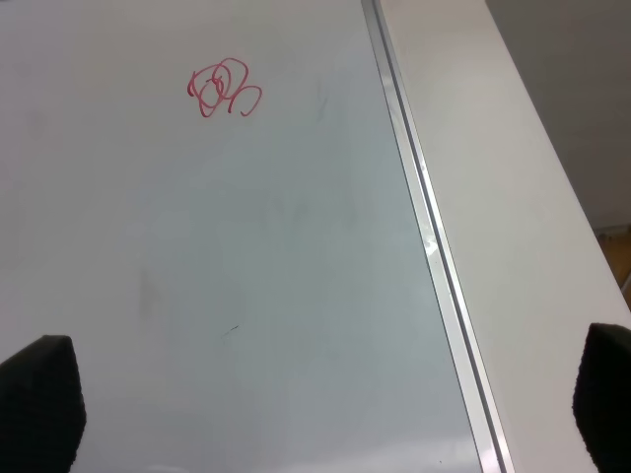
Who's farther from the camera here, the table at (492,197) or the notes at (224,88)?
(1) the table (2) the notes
(2)
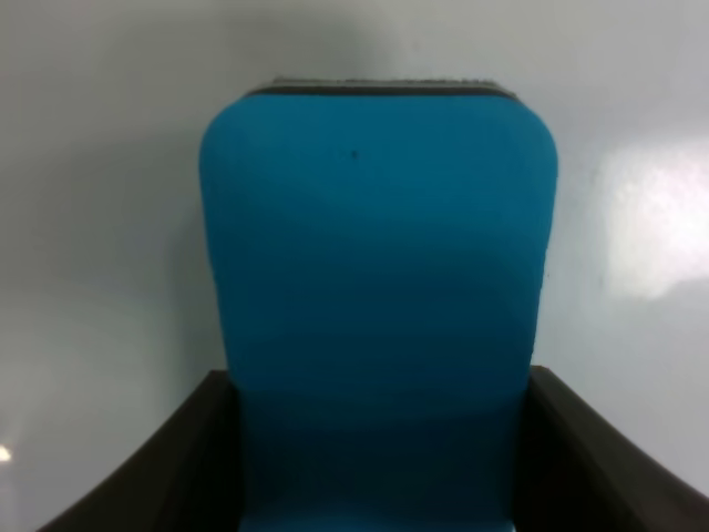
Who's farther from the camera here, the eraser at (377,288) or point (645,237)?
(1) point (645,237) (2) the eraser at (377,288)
(1)
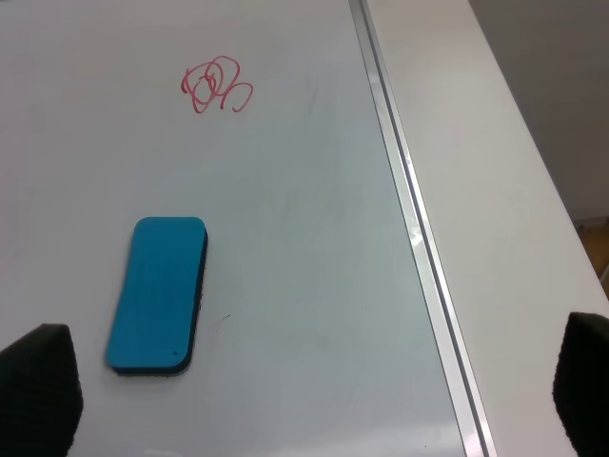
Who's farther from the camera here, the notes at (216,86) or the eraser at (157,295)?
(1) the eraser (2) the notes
(2)
